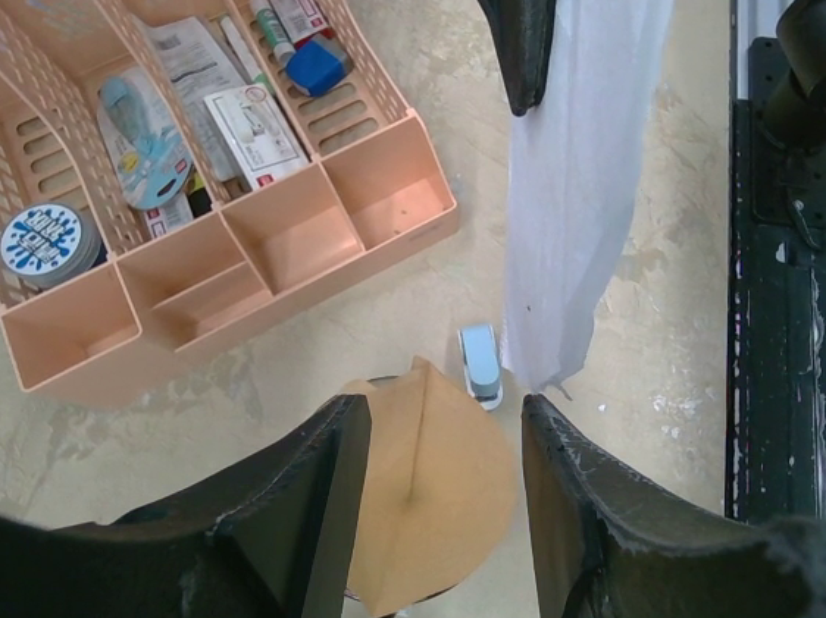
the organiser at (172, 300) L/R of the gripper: Left.
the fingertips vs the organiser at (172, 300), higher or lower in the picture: Lower.
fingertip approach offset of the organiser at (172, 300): 0.211 m.
